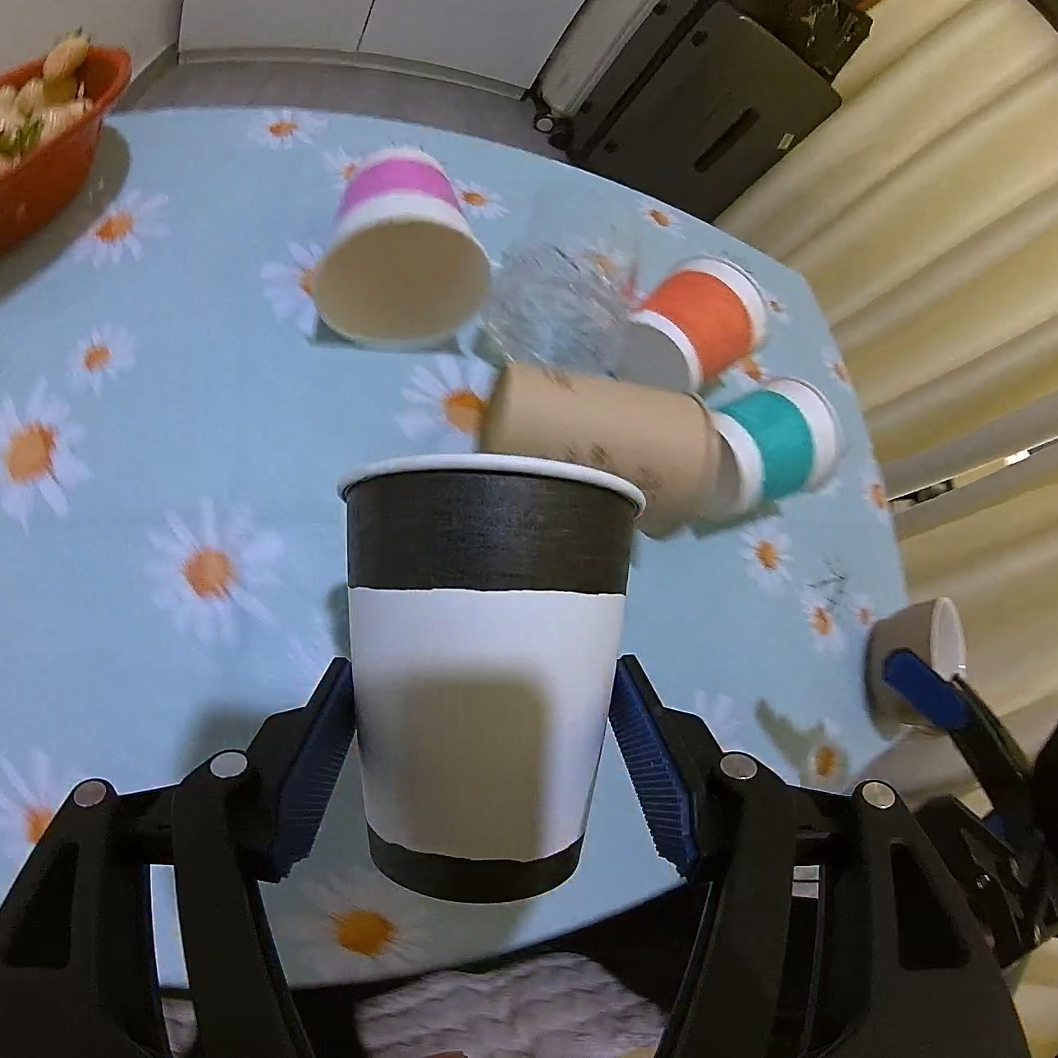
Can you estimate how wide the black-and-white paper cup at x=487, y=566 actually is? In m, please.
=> Around 0.054 m, I'd say.
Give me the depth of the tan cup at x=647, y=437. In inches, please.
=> Looks like 7.6 in.
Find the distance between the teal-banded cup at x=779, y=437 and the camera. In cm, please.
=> It's about 23.4 cm away.
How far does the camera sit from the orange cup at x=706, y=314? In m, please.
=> Looks like 0.240 m.
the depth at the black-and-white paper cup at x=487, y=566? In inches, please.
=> It's 3.6 in away.
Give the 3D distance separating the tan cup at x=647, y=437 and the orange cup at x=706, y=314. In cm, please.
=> Roughly 11.0 cm.
